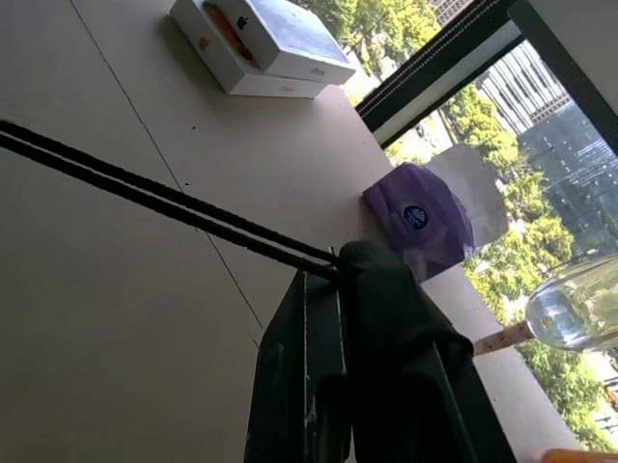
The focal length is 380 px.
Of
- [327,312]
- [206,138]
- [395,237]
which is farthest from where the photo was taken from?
[395,237]

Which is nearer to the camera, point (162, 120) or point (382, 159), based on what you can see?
point (162, 120)

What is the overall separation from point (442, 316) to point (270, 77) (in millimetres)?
328

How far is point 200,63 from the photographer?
0.33m

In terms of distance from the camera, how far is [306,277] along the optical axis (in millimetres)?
78

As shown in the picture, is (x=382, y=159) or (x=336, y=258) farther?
(x=382, y=159)

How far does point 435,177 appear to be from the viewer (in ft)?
1.31

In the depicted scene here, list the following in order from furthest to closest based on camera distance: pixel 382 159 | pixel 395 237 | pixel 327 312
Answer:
pixel 382 159 → pixel 395 237 → pixel 327 312

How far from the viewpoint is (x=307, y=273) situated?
3.15 inches

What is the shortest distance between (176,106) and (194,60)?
0.08 meters

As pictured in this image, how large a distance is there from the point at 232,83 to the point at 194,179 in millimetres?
127

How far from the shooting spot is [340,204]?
376 mm

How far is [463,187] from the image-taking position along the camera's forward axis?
0.41m

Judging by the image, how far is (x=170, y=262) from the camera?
19.5 centimetres

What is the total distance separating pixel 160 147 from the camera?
23.7 cm

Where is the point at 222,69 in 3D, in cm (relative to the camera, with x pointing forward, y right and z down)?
(32.6, -6.9, -13.9)

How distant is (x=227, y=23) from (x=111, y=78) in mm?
133

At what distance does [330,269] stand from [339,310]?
11mm

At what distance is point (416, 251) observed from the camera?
1.336 feet

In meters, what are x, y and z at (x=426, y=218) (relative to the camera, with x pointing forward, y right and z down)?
(0.400, 0.129, -0.014)

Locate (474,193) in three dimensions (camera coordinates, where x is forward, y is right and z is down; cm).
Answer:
(41.1, 18.6, -4.2)

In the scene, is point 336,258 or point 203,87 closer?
point 336,258

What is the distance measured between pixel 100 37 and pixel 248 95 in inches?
5.38
